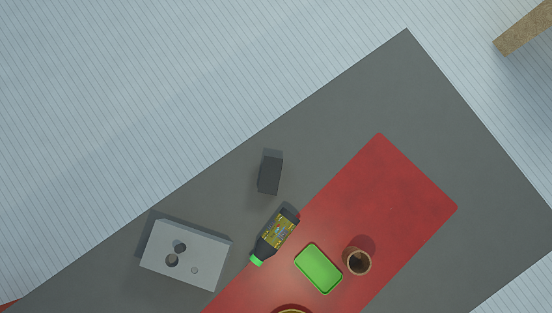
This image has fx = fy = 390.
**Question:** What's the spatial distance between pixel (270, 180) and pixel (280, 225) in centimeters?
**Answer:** 10.2 centimeters

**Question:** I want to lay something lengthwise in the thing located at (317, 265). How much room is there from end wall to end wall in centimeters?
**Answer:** 10.1 centimeters

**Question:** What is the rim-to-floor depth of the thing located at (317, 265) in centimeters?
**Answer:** 1.6 centimeters

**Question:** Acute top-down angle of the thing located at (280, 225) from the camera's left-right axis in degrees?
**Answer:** 52°

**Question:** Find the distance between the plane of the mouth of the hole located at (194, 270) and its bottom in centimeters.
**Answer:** 0.6 centimeters

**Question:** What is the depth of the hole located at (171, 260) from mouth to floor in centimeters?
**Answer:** 2.5 centimeters

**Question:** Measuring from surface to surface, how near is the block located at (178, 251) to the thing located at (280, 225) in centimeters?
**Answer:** 4.7 centimeters

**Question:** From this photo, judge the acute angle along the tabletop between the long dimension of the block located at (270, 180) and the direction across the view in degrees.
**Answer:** 79°

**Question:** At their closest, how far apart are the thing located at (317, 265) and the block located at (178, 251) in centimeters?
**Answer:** 14.4 centimeters

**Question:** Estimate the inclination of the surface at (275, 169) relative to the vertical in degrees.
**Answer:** 90°

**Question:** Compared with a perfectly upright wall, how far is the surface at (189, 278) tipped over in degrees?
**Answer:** 90°

